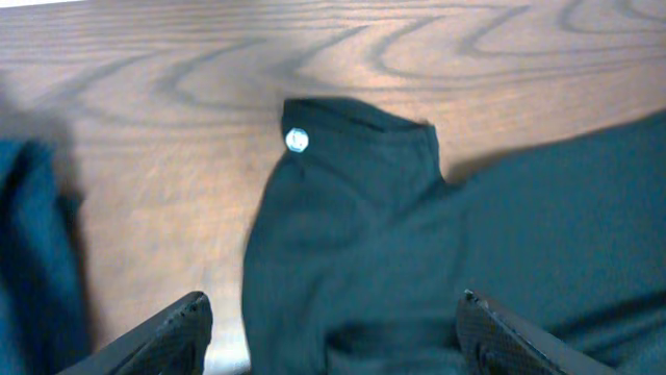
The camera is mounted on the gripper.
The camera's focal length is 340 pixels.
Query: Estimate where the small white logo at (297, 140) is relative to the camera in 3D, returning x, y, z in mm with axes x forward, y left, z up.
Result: (311, 36, 44)
